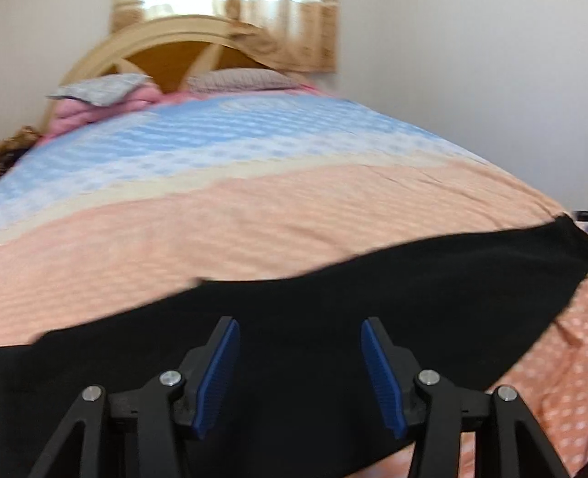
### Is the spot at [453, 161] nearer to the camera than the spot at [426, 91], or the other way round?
Going with the spot at [453, 161].

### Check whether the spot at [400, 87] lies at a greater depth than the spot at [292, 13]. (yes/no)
yes

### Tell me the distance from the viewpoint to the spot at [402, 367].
Estimated at 8 cm.

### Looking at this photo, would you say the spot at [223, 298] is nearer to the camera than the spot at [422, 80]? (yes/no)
yes

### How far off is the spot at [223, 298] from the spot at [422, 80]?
I'd say 183 cm.

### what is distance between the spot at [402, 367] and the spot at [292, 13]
They're about 202 cm apart.

